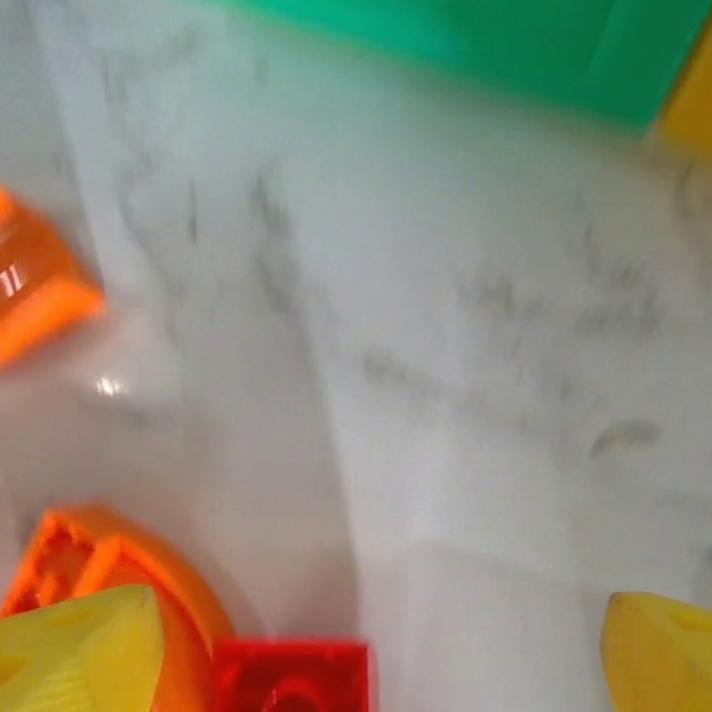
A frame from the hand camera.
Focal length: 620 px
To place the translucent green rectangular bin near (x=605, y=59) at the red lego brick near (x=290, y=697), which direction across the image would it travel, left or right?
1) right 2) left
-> 2
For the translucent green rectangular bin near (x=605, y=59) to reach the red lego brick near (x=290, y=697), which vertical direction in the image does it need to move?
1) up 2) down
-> 2
